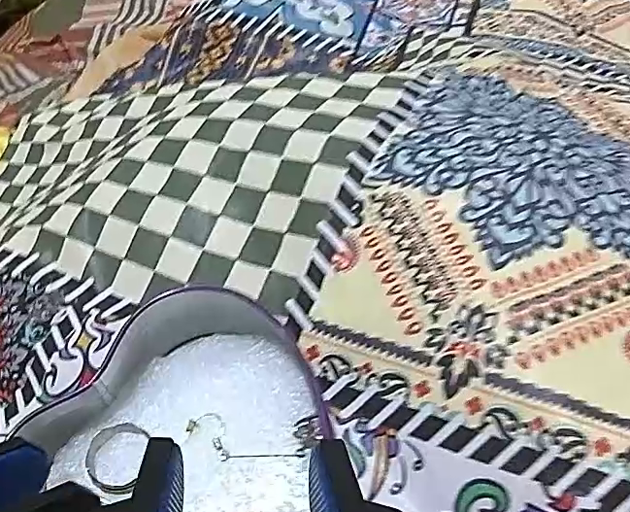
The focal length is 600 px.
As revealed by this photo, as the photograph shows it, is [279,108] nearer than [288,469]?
No

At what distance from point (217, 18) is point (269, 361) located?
354 millimetres

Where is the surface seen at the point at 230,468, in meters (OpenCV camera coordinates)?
(-0.023, 0.058, 0.156)

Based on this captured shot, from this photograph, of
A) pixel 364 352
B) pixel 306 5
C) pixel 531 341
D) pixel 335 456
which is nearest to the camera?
pixel 335 456

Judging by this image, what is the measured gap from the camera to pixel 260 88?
0.270m

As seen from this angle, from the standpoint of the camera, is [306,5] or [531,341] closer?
[531,341]

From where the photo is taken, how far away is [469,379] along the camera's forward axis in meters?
0.171

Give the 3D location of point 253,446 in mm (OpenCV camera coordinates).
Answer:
(-16, 53, 160)

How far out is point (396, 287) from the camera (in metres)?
0.194

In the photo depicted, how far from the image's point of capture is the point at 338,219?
21.4 centimetres

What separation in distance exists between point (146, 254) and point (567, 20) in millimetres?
389

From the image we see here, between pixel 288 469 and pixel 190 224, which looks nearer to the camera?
pixel 288 469

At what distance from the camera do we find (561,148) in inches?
8.70

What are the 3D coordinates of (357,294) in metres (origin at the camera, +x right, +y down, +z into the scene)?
(0.014, 0.013, 0.199)

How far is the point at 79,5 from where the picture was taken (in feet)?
3.100

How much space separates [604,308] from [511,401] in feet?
0.142

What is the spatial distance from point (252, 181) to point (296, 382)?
0.310 feet

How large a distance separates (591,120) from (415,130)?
0.104 m

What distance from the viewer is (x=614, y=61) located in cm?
40.4

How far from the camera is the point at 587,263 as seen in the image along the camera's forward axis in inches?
7.11

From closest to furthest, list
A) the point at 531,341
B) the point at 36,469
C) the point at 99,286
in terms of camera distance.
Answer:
the point at 36,469 → the point at 531,341 → the point at 99,286

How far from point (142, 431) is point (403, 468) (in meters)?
0.078

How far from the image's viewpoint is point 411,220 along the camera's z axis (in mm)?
205
